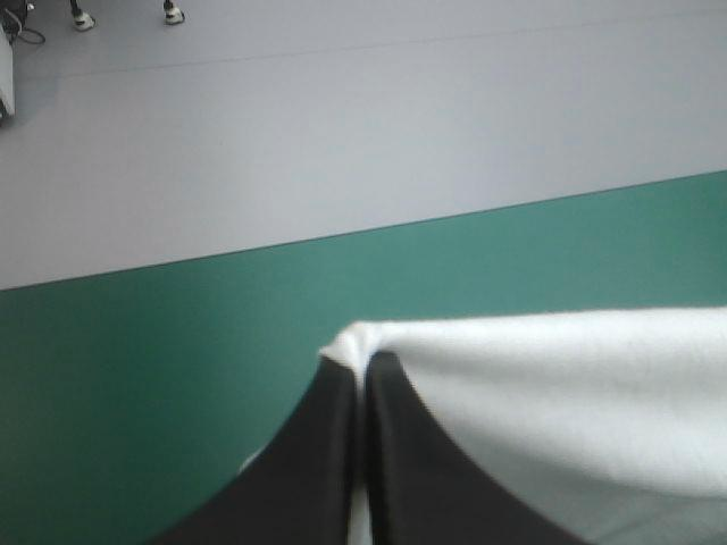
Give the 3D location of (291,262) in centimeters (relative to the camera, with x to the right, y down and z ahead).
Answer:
(-7.9, 2.1, 65.3)

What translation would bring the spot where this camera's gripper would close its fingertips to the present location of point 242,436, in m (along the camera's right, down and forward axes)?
(-0.109, 0.146, 0.400)

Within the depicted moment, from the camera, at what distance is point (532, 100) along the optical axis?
88.4 centimetres

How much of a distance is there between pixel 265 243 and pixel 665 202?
0.534 metres

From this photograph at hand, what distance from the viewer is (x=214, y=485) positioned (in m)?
0.492

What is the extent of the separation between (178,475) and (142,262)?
0.813 feet

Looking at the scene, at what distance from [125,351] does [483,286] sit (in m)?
0.392

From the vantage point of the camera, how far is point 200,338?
58.3 cm

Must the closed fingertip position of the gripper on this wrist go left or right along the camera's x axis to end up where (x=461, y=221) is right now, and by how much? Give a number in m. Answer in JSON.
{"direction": "right", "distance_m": 0.129}

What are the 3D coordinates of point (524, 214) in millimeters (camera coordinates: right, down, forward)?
(214, -40, 730)

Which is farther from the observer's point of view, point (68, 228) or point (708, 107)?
point (708, 107)

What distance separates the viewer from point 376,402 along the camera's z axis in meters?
0.094

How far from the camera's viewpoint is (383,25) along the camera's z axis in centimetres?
99.5

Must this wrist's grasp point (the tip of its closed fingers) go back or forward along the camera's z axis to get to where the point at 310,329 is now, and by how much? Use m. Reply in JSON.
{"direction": "forward", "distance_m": 0.479}

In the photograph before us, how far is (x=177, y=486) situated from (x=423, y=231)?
389 mm

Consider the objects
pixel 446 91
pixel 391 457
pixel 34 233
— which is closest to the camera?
pixel 391 457

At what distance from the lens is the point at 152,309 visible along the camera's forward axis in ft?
1.977

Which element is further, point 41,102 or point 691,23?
point 691,23

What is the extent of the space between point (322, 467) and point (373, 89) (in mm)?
847

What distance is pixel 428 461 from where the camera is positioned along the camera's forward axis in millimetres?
76

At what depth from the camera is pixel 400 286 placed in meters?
0.642

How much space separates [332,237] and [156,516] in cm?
34.3

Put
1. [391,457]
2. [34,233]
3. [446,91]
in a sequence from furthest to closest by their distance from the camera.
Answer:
[446,91] > [34,233] > [391,457]

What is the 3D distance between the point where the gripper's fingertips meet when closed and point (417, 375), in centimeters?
2.0

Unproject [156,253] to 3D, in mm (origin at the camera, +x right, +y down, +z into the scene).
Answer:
(-234, 11, 650)

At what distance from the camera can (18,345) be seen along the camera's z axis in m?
0.566

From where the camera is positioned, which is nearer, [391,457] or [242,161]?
[391,457]
